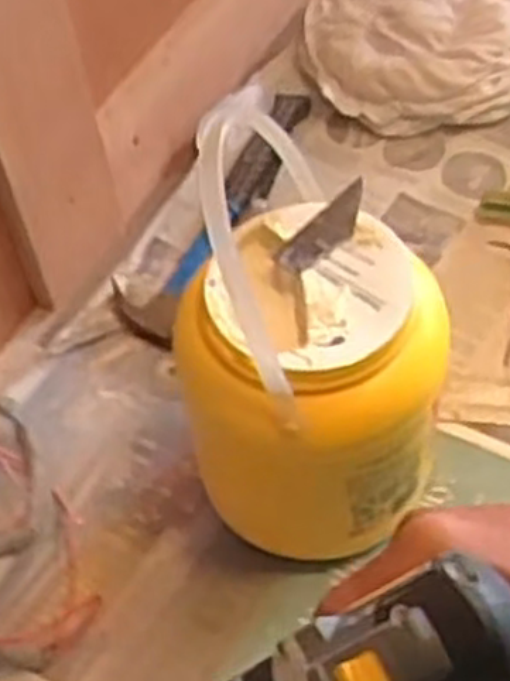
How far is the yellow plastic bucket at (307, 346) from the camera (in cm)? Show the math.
Endpoints: (295, 143), (244, 543)
True size ≈ 24.5 cm
Size in pixels = √((295 − 244)² + (543 − 143)²) = 403 px
Focal length ≈ 1080 px
Distance from the camera = focal length × true size ÷ size in pixels = 1080 × 24.5 ÷ 403 = 65.7 cm
